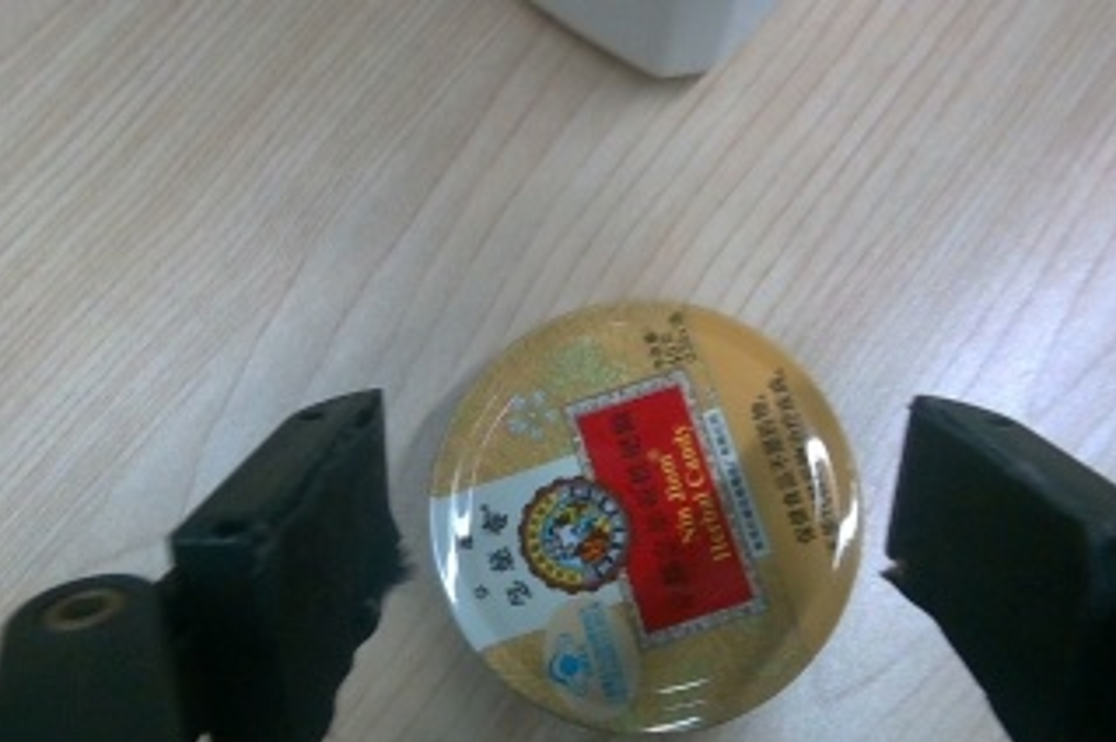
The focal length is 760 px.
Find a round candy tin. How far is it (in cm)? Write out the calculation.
Position in the image: (641, 495)
Endpoints: (432, 518), (858, 518)
Span in the image = 858 − 432 = 426 px
Actual span ≈ 6.8 cm
Distance from the camera = focal length × actual span ÷ span in the image = 760 × 6.8 ÷ 426 = 12.1 cm
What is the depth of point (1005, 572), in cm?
7.9
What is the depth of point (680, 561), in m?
0.120
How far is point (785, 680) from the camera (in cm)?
11.7
